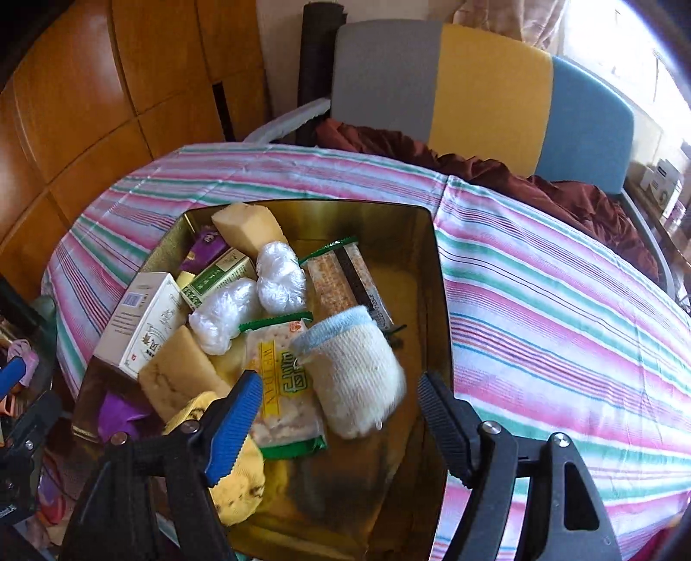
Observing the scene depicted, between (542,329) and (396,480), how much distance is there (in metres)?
0.195

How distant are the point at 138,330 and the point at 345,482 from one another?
0.195m

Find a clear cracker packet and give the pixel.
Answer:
[281,389]

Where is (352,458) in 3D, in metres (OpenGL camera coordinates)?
(0.008, -0.109, -0.160)

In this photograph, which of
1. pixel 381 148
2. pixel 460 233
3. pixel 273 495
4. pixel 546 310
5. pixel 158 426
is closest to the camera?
pixel 273 495

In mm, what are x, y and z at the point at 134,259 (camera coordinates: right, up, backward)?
(-310, 63, -309)

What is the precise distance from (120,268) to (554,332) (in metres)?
0.569

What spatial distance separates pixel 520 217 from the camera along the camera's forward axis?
0.301m

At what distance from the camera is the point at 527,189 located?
326 millimetres

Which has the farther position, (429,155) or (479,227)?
(429,155)

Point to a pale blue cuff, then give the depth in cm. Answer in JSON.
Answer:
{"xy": [344, 326], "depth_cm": 15.8}

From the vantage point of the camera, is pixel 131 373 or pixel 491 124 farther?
pixel 491 124

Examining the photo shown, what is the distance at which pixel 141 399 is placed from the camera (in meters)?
0.171

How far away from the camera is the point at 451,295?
0.770 ft

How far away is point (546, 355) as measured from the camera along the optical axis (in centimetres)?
18.8

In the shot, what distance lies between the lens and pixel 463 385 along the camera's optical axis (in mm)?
182

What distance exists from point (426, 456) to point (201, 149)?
0.759 m

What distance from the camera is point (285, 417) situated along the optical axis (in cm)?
15.4

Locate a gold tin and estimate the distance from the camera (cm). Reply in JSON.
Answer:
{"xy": [436, 276], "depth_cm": 18.5}

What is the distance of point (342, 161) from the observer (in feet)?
1.298
